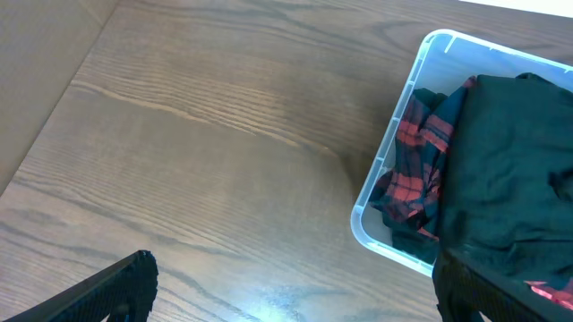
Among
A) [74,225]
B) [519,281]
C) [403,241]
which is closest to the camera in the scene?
[519,281]

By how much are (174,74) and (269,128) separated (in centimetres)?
20.8

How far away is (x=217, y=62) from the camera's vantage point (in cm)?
52.0

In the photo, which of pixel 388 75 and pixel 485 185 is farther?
pixel 388 75

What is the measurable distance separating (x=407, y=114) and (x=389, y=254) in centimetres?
15.8

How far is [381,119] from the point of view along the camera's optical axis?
1.513ft

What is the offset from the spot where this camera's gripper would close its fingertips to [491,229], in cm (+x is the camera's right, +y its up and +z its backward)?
(18.9, -2.9, -17.0)

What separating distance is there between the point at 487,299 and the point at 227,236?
38.7 centimetres

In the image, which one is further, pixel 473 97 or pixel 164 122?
pixel 164 122

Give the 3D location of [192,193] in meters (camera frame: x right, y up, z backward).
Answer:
(-0.149, -0.049, -0.448)

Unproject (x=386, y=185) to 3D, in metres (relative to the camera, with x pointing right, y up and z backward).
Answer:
(0.105, -0.026, -0.311)

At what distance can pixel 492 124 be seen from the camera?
0.290 metres

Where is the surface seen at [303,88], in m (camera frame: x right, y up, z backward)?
(0.026, 0.122, -0.490)

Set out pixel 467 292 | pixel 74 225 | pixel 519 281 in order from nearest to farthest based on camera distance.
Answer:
1. pixel 467 292
2. pixel 519 281
3. pixel 74 225

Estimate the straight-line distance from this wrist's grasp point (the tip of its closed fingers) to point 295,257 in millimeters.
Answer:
328

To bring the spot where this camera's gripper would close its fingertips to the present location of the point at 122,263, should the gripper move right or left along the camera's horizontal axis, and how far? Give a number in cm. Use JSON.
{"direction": "left", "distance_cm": 4.6}

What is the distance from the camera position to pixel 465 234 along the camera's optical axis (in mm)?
275

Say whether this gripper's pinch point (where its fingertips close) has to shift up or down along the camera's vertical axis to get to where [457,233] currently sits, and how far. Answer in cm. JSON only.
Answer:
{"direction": "down", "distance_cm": 3.7}

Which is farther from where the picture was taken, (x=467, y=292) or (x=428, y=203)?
(x=428, y=203)

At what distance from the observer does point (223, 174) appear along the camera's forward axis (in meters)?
0.454

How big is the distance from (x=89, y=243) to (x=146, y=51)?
0.349 meters

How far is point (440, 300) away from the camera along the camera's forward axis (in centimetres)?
9.4

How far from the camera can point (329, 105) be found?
1.563 ft

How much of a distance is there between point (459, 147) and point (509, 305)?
0.272 metres

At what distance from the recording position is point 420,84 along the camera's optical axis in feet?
1.290

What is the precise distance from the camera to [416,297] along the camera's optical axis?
38.0cm

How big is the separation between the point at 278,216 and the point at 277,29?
340 millimetres
